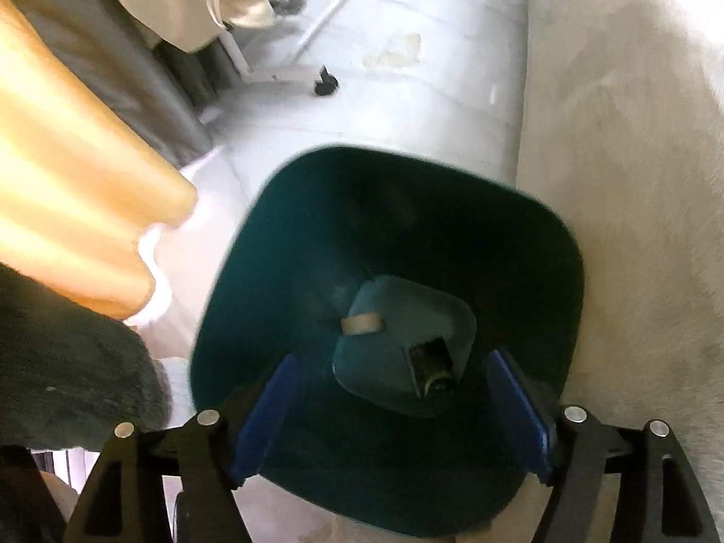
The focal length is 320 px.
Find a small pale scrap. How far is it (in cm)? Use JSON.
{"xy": [361, 325], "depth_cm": 42.9}
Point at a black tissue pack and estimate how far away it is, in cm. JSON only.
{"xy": [431, 366], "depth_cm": 40.9}
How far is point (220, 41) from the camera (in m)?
0.44
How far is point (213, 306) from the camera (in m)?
0.19
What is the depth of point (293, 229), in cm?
25.5
